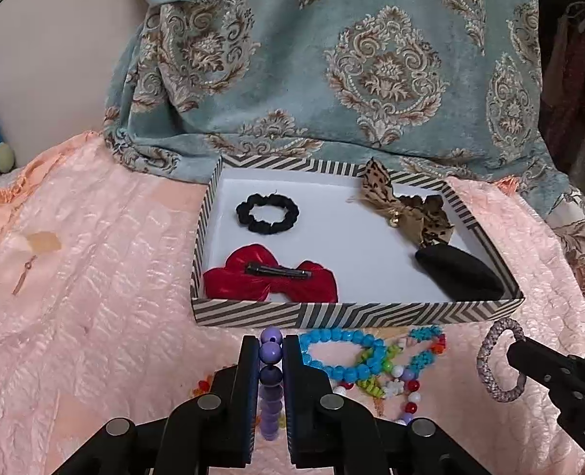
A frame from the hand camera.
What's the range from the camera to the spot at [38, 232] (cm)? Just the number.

27.5

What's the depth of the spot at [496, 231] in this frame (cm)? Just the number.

39.7

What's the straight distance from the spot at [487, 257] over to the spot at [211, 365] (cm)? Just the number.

33.1

